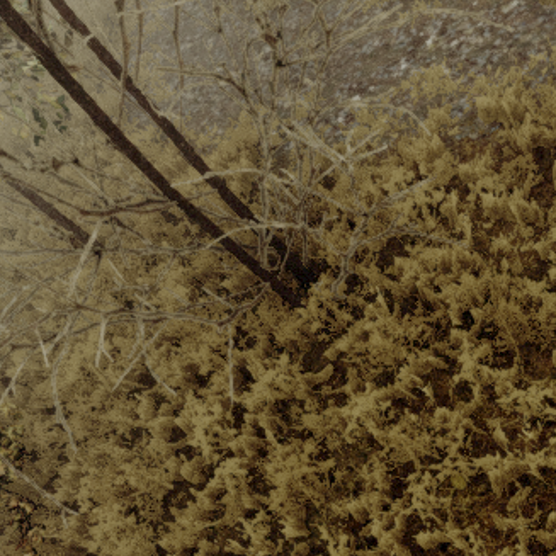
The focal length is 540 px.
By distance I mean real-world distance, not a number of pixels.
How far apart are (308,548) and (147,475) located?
1.89 meters

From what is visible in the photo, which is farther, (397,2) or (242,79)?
(397,2)

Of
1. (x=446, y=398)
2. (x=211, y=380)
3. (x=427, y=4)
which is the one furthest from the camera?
(x=427, y=4)

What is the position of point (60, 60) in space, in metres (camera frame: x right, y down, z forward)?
(-1.36, -1.35, 3.69)

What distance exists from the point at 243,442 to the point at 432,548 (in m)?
2.04

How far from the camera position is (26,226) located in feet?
33.1

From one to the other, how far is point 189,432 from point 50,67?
360 centimetres

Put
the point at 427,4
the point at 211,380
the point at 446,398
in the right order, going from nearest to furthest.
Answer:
the point at 446,398, the point at 211,380, the point at 427,4

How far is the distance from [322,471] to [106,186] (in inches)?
257

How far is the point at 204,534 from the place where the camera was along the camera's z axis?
204 inches

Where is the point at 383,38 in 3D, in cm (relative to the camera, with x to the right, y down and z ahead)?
(154, -340, 804)

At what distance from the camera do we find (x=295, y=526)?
15.3ft

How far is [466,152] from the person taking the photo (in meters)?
6.15

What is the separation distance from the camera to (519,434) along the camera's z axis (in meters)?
3.96

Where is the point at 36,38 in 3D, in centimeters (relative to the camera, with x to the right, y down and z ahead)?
(-142, -141, 351)

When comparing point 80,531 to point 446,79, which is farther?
point 446,79

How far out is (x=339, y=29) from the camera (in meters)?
8.72

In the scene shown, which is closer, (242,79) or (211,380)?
(242,79)

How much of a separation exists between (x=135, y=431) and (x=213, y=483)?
1.74 metres

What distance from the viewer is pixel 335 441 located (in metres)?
5.10

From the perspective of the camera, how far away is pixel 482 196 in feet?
17.9

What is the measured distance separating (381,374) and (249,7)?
24.5 ft

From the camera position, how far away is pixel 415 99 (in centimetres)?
696
